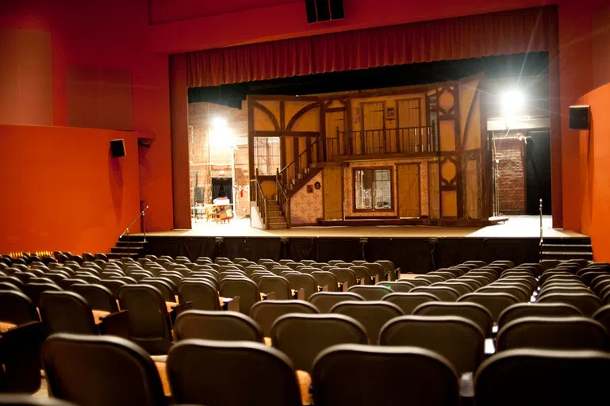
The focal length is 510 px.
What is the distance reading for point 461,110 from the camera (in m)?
16.9

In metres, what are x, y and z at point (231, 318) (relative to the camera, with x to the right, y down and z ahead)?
(-0.36, 0.56, 2.48)

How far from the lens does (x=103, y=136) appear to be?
14.5 metres

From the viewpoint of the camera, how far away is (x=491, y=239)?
456 inches

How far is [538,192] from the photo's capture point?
19.8 meters

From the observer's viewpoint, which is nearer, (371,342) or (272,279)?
(371,342)

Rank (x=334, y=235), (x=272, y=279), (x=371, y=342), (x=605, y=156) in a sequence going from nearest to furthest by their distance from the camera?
(x=371, y=342), (x=272, y=279), (x=605, y=156), (x=334, y=235)

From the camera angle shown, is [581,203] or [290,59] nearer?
[581,203]

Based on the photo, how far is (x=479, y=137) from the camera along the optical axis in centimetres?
1612

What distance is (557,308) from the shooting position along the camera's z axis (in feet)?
9.54

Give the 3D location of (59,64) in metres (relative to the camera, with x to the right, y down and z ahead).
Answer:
(-7.29, -4.12, 15.18)

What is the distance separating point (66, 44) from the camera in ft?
49.9

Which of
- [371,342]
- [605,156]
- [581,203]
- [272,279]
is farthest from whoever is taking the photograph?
[581,203]

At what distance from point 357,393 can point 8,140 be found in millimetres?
13568

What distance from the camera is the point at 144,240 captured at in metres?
14.3

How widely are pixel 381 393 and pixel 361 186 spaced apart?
1707cm

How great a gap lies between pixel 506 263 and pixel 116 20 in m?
13.2

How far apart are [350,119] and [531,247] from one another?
921 centimetres

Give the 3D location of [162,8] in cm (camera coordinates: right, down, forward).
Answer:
(-432, -589, 1545)

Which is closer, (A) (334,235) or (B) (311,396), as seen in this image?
(B) (311,396)

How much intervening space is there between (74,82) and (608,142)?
14.0 metres

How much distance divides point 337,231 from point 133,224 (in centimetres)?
615

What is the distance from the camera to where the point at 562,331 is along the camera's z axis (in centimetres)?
229
